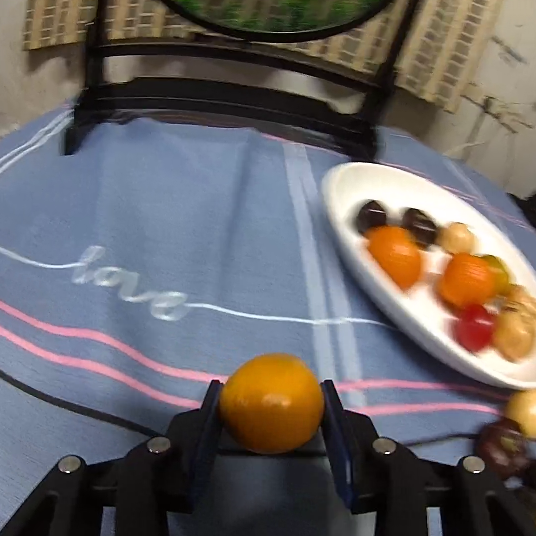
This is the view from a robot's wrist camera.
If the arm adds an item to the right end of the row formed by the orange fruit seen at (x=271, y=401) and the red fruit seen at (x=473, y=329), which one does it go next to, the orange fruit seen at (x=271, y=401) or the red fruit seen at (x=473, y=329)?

the red fruit

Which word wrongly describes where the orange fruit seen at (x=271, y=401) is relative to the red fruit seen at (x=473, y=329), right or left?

right

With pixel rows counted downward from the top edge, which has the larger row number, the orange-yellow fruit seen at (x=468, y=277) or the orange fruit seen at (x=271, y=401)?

the orange fruit

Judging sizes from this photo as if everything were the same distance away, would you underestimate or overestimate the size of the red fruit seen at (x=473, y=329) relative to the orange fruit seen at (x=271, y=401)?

underestimate

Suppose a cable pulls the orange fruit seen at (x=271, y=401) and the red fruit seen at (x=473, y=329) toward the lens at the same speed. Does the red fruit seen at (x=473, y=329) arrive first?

no

